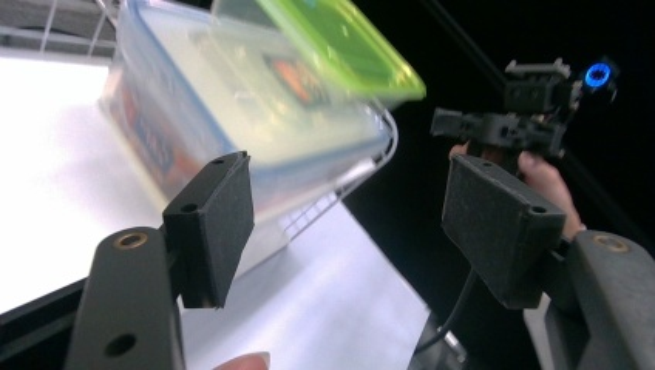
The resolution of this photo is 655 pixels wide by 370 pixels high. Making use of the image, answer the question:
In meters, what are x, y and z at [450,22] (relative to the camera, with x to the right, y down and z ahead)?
(0.416, -0.554, 1.130)

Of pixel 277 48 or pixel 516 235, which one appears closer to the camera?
pixel 516 235

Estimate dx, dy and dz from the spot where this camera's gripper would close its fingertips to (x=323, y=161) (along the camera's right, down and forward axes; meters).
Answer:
(-0.007, -0.010, 0.092)

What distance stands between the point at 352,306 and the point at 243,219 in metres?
0.48

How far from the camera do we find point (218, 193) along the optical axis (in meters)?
0.08

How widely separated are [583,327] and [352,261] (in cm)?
55.3

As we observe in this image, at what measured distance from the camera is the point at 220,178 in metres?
0.09

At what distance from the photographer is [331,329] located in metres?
0.48

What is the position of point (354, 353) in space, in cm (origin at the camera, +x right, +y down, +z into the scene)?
(3.9, 24.2, 47.9)

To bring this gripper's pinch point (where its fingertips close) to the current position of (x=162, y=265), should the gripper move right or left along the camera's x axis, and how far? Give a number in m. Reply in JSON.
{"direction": "left", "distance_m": 0.036}

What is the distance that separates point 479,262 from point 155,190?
168 millimetres

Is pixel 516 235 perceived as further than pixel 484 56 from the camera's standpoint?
No

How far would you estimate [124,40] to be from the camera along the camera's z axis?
0.532 ft

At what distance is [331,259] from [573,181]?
93.8 cm

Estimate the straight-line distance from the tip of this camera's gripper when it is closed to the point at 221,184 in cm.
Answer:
3.9

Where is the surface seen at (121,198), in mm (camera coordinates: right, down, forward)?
(-233, 15, 377)

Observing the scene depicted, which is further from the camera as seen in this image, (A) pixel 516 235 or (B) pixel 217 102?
(B) pixel 217 102

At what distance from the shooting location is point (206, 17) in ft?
0.68

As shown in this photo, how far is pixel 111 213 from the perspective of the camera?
359 mm

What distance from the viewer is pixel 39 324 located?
0.06 m

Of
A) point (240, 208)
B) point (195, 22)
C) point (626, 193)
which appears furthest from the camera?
point (626, 193)

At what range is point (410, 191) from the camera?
1.14 m

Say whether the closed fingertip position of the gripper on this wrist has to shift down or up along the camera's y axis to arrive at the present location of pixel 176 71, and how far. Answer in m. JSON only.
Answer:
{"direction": "up", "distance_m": 0.049}

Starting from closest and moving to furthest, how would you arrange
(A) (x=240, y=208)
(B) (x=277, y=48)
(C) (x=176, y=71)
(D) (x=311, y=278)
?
(A) (x=240, y=208), (C) (x=176, y=71), (B) (x=277, y=48), (D) (x=311, y=278)

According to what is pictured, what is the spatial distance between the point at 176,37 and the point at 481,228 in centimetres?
17.0

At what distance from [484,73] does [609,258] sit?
1.21 metres

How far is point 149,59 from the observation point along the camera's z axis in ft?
0.52
